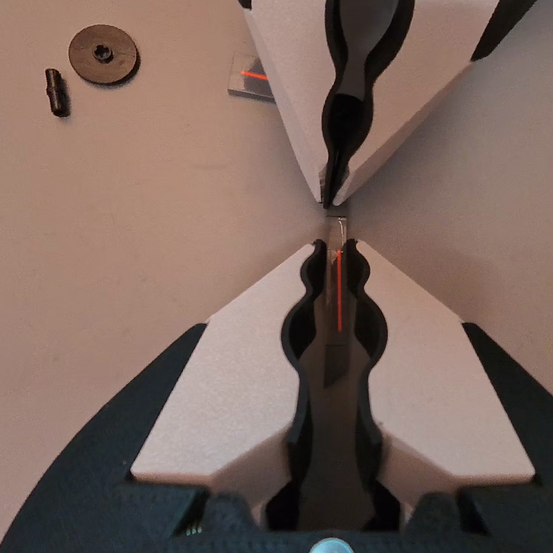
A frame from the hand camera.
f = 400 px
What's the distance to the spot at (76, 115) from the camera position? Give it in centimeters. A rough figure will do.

16 cm

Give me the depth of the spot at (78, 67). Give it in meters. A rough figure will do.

0.16 m

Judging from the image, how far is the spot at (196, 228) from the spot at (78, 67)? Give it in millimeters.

73 mm

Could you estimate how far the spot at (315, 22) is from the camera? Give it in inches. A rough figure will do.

4 in

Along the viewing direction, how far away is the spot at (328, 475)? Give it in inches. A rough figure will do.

6 in

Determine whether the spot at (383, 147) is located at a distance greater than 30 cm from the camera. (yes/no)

no

